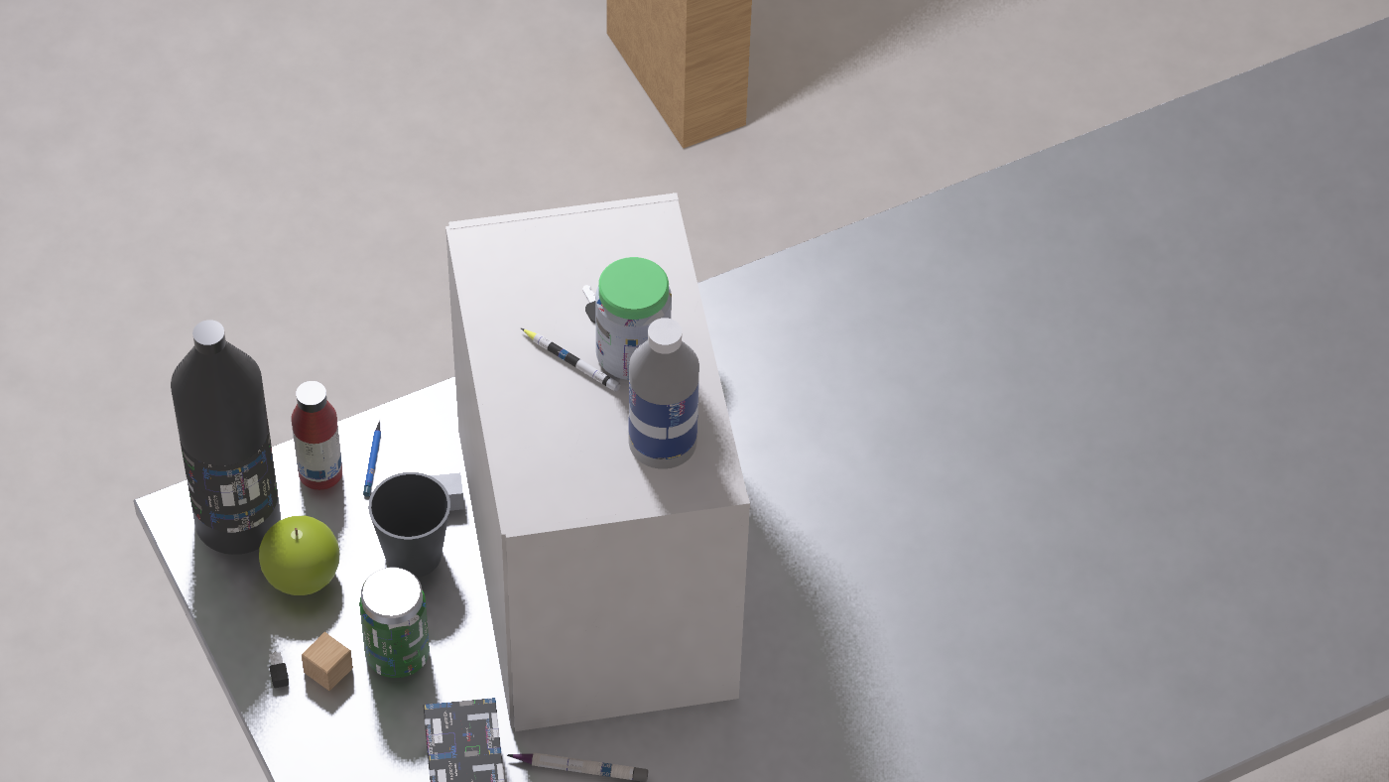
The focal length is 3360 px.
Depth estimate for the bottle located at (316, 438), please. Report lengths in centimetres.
338 centimetres.
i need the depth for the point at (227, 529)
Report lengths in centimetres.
337 centimetres.
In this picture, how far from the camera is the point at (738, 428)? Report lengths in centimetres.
351 centimetres.
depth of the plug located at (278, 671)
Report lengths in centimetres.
331 centimetres.
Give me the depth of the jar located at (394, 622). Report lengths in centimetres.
324 centimetres.
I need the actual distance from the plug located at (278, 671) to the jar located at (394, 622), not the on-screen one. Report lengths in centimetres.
15 centimetres.
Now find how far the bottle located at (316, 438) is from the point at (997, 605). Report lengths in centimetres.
71 centimetres.
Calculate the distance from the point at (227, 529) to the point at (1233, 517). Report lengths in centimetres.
103 centimetres.
